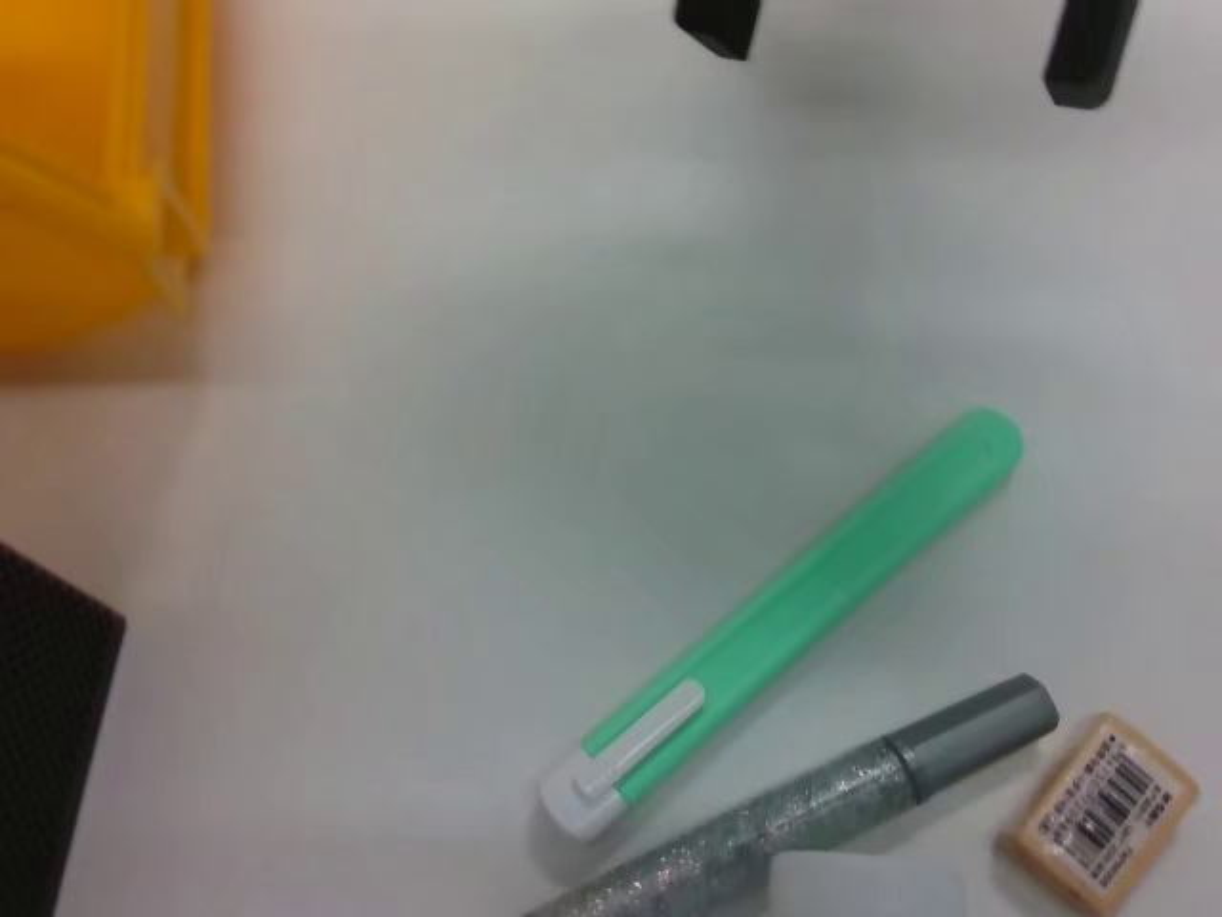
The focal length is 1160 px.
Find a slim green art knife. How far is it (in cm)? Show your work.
Position in the image: (642, 744)
Endpoints: (553, 819), (1014, 426)
Size in pixels = sqrt((1014 - 553)**2 + (819 - 426)**2) = 606 px
True size ~ 13.0 cm
Distance = focal length * true size / size in pixels = 1160 * 13.0 / 606 = 24.9 cm
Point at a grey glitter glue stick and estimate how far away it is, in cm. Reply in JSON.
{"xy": [701, 870], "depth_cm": 21.8}
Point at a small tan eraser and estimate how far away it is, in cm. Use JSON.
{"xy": [1100, 822], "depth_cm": 21.5}
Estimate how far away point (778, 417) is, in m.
0.268
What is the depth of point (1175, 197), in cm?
29.1
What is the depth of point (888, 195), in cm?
29.0
